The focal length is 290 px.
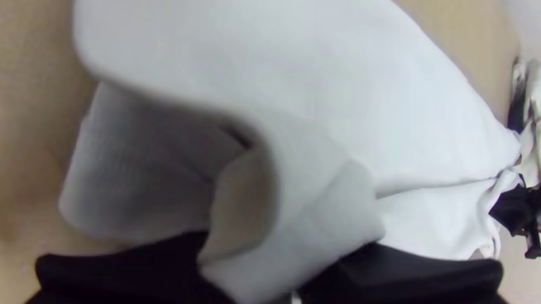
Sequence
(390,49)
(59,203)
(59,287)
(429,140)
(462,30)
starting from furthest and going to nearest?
(462,30) → (429,140) → (390,49) → (59,203) → (59,287)

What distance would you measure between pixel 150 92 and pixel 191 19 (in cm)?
2.6

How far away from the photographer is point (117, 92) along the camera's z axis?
0.233ft

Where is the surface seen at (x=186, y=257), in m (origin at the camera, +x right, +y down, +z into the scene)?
(-0.019, 0.024, 0.060)

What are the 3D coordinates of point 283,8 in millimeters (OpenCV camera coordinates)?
(5, -52, 95)

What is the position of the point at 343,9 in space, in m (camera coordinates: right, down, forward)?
(0.032, -0.062, 0.111)

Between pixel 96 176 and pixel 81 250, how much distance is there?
0.027m

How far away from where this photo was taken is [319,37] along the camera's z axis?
0.350ft

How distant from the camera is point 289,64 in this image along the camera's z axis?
0.332 ft

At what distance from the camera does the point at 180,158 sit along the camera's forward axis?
85 mm

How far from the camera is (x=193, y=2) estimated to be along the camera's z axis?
0.077 meters

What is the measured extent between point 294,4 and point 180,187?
0.254ft

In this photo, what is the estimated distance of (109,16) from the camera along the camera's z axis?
6.5 centimetres

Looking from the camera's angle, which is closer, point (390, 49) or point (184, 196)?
point (184, 196)

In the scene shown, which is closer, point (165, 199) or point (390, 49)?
point (165, 199)

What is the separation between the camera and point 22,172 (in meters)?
0.060

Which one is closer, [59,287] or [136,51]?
[59,287]

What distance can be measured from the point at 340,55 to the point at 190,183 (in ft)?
0.262

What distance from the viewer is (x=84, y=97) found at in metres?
0.068

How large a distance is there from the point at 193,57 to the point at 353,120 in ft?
0.255

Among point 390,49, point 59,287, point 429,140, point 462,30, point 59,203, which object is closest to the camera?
point 59,287

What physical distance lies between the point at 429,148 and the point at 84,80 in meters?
0.190

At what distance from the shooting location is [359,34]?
119 millimetres
